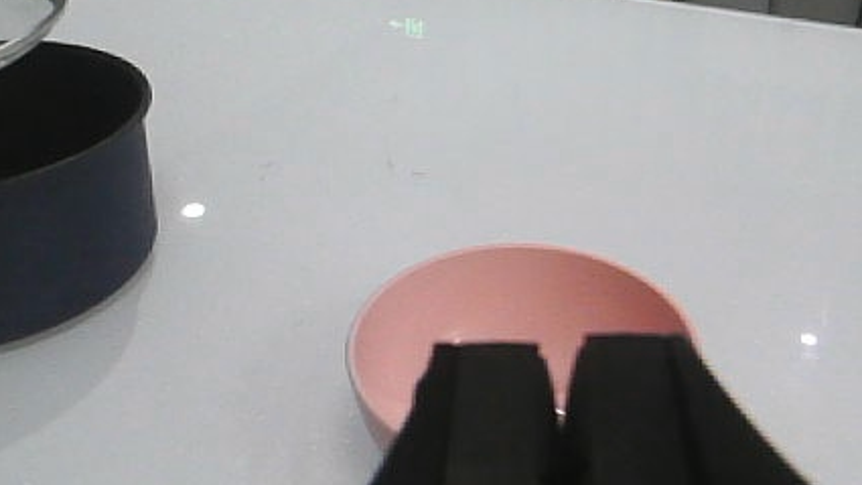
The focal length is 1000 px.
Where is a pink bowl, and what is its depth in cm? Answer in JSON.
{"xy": [536, 295], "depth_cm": 44.5}
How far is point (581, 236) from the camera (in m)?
0.564
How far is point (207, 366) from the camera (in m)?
0.450
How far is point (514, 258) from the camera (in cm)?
44.7
